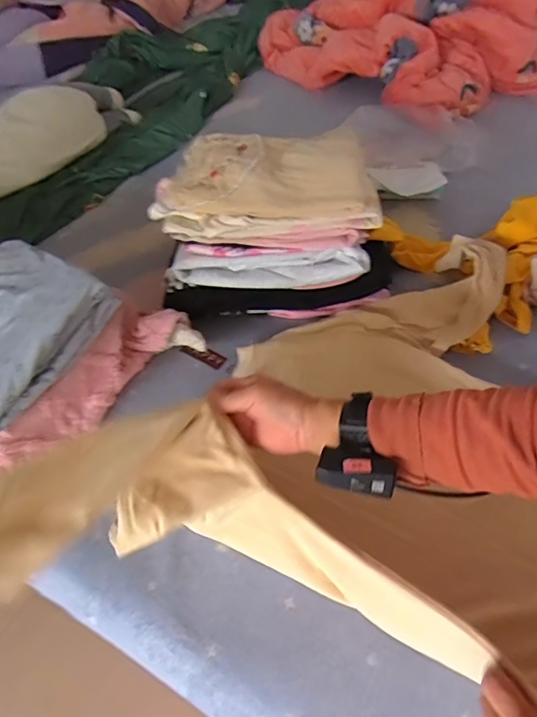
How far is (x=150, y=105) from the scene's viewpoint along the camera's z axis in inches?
49.69

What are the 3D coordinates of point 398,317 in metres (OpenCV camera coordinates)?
(0.207, -0.064, 0.772)

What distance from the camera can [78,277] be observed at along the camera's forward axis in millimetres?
644

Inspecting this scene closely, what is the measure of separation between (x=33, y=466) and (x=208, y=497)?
16.8 cm

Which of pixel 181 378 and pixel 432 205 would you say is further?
pixel 432 205

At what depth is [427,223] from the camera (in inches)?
37.83

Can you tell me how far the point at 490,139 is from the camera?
1092 mm

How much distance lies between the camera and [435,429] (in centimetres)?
41.8

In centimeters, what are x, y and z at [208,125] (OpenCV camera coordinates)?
(-16.0, -62.6, 130.5)

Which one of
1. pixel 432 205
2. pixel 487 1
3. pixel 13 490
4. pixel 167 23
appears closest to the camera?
pixel 13 490

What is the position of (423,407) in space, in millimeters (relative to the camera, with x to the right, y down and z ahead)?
(138, 43, 433)

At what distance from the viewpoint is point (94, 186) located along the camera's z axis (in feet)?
3.58

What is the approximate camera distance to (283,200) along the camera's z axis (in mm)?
699

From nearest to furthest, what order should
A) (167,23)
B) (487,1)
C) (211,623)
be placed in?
(211,623), (487,1), (167,23)

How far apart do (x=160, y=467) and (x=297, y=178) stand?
0.46 metres

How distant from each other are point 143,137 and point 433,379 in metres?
0.96

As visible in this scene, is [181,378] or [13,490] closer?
[13,490]

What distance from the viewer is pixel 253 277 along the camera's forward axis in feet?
2.48

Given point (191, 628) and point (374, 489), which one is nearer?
point (374, 489)

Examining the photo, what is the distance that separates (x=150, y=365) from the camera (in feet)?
2.43

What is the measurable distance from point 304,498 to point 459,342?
348 mm

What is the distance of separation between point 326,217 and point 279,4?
1437 millimetres

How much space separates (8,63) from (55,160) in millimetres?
757
